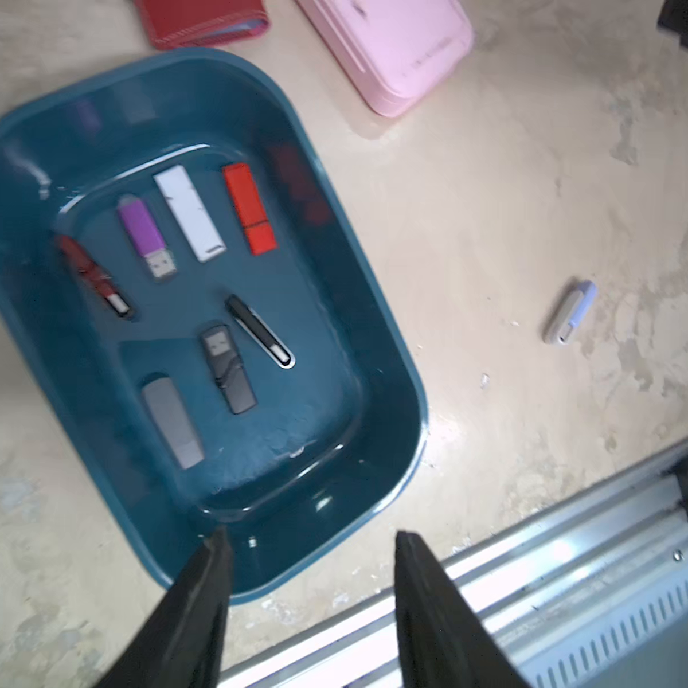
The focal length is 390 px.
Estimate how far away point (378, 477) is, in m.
0.219
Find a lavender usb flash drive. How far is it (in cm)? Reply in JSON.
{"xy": [570, 311], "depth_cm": 30.9}
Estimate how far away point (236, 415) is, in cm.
24.9
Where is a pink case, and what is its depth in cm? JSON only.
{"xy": [392, 47], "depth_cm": 25.5}
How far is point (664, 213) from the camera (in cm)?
35.3
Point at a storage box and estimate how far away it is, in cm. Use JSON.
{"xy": [11, 196], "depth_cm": 18.7}
